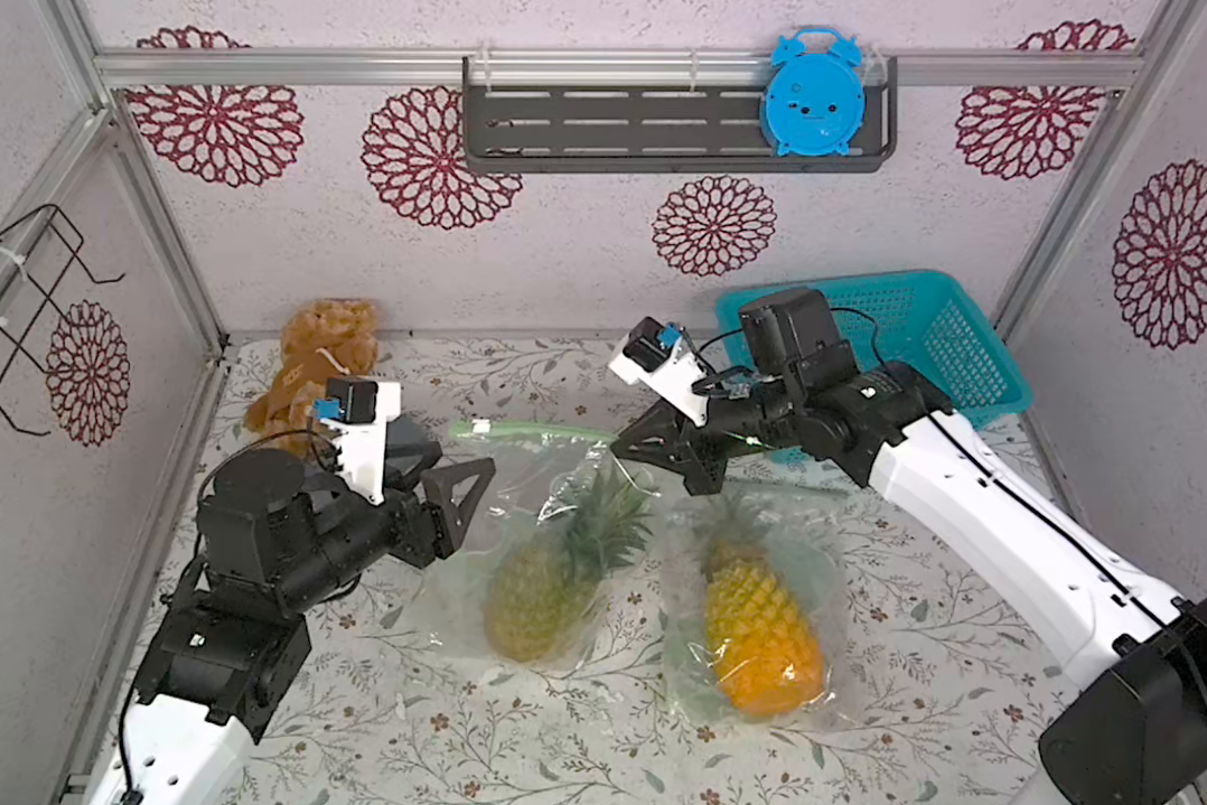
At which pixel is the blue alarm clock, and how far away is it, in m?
(813, 99), 0.902 m
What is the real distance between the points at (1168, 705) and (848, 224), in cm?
82.9
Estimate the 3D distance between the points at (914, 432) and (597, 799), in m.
0.507
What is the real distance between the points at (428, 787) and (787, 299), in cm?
59.5
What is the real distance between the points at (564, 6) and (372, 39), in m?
0.220
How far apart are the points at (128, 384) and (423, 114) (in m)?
0.507
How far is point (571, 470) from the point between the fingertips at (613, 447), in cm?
4.5
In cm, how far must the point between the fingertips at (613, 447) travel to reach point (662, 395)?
10.5
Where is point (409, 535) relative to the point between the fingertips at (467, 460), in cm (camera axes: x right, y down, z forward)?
-3.2, 5.0, -8.9
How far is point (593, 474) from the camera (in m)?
0.749
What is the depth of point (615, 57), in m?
0.936
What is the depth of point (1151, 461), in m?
0.975
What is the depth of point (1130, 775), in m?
0.452
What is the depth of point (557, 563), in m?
0.828
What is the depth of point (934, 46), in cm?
94.9
